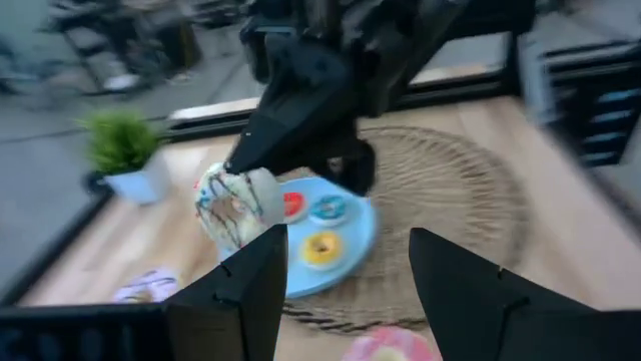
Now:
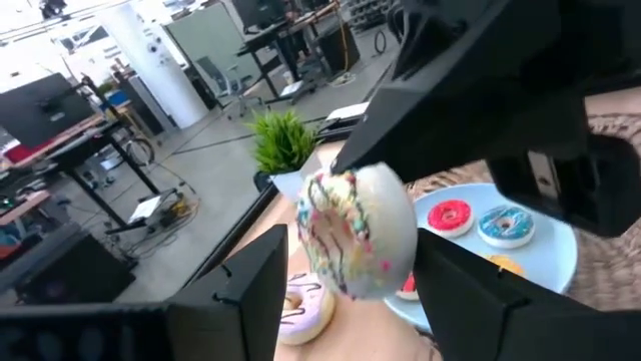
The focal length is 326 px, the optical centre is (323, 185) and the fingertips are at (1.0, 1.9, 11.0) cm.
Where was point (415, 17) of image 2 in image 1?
[276, 62]
